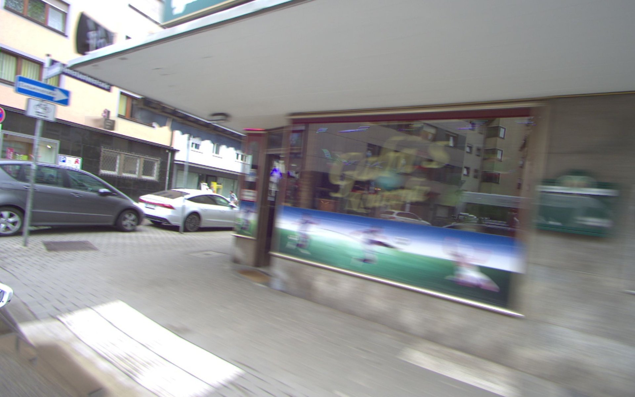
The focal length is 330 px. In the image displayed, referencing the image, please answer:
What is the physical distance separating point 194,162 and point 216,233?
14701 millimetres

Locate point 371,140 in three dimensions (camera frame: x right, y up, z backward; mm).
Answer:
(1299, 1567, -7980)

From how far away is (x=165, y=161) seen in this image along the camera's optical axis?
22.3 m

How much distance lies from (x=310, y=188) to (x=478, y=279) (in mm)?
2422

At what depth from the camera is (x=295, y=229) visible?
4.58m

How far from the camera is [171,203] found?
420 inches

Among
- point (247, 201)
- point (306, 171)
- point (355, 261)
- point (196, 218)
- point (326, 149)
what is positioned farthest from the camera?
point (196, 218)

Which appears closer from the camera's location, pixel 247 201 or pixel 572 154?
pixel 572 154

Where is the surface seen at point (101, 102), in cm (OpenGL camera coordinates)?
(-1204, 562, -1809)

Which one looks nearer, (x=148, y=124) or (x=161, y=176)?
(x=148, y=124)

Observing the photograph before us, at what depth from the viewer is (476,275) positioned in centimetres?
335

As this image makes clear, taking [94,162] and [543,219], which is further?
[94,162]

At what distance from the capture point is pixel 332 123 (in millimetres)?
4303

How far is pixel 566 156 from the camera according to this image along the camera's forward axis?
295 centimetres

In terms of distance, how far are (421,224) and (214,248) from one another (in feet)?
18.1

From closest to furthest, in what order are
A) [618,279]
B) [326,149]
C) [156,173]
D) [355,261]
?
[618,279], [355,261], [326,149], [156,173]

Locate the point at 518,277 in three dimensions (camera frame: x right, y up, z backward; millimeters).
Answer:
(1881, -631, -3078)

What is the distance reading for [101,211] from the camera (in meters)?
8.32

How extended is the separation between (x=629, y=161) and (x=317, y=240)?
3195 millimetres

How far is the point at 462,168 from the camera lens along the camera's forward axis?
7920 mm

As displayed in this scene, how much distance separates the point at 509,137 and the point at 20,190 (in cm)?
897

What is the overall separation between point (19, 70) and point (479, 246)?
20197mm

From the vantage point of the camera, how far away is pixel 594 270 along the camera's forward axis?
282 cm
